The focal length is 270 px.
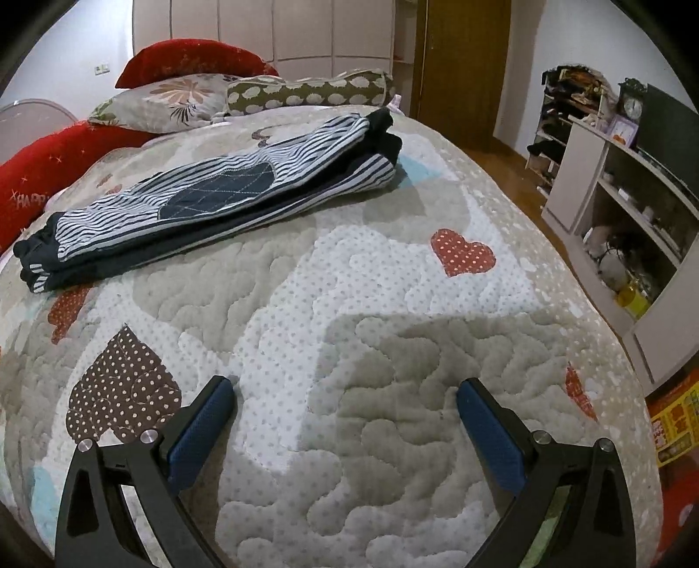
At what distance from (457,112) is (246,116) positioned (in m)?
2.497

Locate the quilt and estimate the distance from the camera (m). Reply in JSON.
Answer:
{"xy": [393, 372], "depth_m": 0.105}

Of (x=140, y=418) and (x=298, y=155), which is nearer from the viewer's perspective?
(x=140, y=418)

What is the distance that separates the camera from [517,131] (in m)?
1.835

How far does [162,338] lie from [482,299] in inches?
6.69

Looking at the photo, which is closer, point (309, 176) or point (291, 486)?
point (291, 486)

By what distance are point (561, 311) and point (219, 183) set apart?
0.283 meters

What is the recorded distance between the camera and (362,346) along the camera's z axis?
0.370ft

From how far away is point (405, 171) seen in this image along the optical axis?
0.736 feet

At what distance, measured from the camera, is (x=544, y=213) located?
1196 mm

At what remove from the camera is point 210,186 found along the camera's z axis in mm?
204

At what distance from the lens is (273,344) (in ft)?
0.371

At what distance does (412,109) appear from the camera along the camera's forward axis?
2.027m

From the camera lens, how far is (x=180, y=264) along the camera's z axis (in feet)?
0.485

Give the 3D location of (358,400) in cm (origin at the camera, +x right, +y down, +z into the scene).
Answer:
(0.5, 3.8, 9.7)

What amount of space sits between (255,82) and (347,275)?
0.645 metres

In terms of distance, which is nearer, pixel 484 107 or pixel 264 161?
pixel 264 161

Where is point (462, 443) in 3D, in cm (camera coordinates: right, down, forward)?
(4.4, 5.4, 8.4)

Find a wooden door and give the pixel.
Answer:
(459, 65)
